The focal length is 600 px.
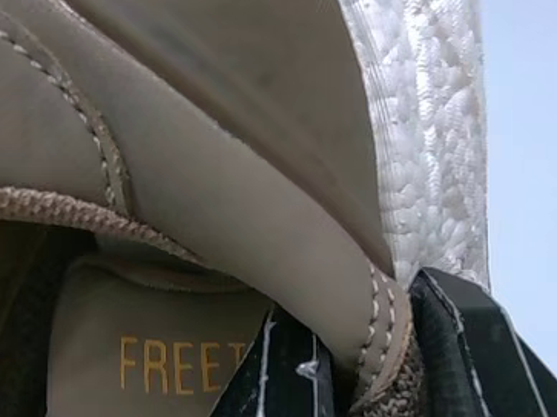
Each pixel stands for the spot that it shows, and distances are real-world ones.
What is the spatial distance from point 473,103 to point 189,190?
6.2 cm

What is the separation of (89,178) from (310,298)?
29 millimetres

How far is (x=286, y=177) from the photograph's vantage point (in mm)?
74

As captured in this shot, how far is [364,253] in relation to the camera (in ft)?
0.255

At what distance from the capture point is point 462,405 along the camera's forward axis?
2.68 inches

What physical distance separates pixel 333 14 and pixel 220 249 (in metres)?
0.035

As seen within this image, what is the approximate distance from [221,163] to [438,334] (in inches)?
1.42

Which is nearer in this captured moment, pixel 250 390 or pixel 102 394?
pixel 250 390

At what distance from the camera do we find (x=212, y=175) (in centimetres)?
7.0

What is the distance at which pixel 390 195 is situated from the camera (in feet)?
0.291

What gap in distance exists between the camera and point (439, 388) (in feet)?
0.247

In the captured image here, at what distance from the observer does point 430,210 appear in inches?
3.77

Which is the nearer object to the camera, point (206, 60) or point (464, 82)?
point (206, 60)

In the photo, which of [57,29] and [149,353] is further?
[149,353]

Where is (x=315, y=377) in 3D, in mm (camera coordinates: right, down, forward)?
(4, 20, 69)

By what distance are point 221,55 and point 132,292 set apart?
43 millimetres

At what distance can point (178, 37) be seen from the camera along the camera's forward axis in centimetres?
7.2

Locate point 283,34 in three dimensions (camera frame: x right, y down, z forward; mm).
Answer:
(1, -22, 78)

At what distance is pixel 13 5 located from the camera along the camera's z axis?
68mm

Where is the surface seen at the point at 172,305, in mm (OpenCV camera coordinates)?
(-17, 16, 98)

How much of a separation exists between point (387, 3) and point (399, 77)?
1.2cm
